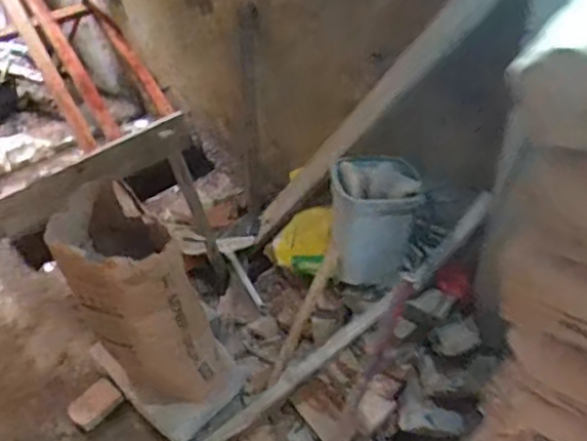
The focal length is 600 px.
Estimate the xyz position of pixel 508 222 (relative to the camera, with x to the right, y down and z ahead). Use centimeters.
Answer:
(44.4, 0.3, 124.5)

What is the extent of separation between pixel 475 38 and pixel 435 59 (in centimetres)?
13.7

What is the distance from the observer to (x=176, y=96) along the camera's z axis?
89.38 inches

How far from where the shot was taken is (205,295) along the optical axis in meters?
1.807

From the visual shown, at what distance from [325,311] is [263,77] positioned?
2.427ft

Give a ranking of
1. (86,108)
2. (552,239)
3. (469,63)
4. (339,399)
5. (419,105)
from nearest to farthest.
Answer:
(552,239), (469,63), (419,105), (339,399), (86,108)

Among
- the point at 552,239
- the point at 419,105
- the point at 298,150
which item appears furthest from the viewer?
the point at 298,150

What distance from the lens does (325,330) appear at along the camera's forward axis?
4.917ft

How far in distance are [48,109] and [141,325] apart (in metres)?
1.677

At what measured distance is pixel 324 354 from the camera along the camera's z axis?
1.444 metres

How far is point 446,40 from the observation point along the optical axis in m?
1.151

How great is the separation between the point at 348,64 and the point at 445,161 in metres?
0.397

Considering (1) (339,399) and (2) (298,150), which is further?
(2) (298,150)

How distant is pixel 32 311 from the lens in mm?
1848

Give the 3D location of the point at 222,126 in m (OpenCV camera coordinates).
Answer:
(-0.251, -0.333, 2.154)

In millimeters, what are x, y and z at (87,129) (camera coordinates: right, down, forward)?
(-781, -344, 2302)

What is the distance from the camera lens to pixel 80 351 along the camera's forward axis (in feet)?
5.691

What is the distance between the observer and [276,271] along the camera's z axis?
1715mm

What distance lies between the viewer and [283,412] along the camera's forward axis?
150.8cm

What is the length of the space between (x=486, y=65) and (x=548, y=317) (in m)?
0.527

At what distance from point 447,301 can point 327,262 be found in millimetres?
285

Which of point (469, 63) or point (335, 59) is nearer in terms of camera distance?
point (469, 63)

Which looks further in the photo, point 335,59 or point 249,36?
point 249,36
